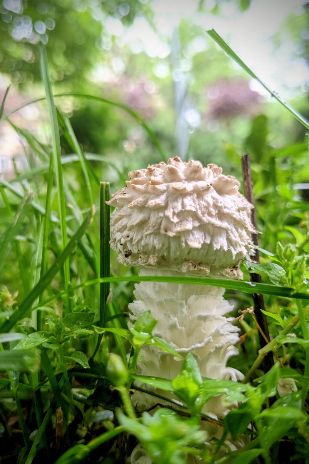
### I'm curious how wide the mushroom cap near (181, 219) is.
about 5.0 centimeters

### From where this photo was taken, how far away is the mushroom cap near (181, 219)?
about 12.2 centimeters

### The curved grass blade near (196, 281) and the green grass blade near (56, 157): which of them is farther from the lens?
the green grass blade

